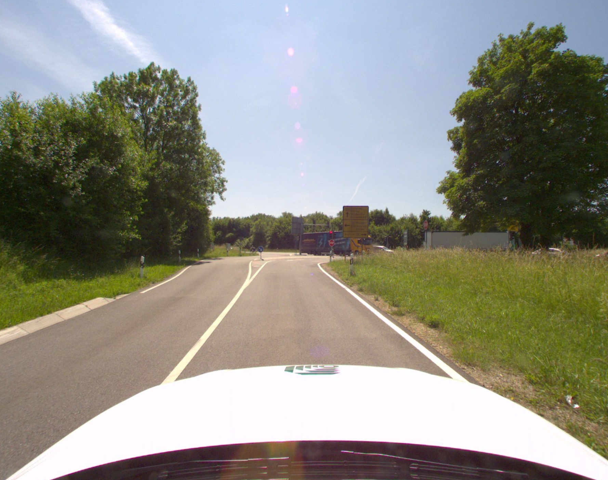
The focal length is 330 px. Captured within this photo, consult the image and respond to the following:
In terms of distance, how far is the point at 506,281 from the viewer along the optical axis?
8.52 meters

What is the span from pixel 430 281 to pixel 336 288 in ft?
12.0

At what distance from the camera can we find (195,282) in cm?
1291

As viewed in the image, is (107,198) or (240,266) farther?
(240,266)

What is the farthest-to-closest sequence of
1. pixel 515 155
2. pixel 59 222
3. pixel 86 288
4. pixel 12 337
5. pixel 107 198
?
1. pixel 515 155
2. pixel 107 198
3. pixel 59 222
4. pixel 86 288
5. pixel 12 337

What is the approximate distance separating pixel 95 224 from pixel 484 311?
15810 mm

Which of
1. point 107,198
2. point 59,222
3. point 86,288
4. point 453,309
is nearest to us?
point 453,309

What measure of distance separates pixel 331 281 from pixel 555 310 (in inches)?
286

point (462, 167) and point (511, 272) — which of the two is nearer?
point (511, 272)

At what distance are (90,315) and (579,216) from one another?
74.5 feet

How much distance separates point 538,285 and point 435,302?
229cm

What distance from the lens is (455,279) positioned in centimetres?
1105

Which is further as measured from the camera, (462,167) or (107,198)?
(462,167)

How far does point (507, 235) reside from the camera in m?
52.8

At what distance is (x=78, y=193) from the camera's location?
48.2 feet

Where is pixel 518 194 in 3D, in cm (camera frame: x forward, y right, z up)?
(1683, 1095, 230)

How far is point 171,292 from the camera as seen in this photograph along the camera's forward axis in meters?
10.4

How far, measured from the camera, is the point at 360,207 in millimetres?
25935

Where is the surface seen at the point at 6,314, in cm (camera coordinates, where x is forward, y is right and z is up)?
(622, -553, -138)

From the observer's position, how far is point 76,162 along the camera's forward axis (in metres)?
15.0

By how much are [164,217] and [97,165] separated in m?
17.9

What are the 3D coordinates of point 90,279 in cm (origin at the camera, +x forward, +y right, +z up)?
(1300, -830, -152)

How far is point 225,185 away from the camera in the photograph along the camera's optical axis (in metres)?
39.6
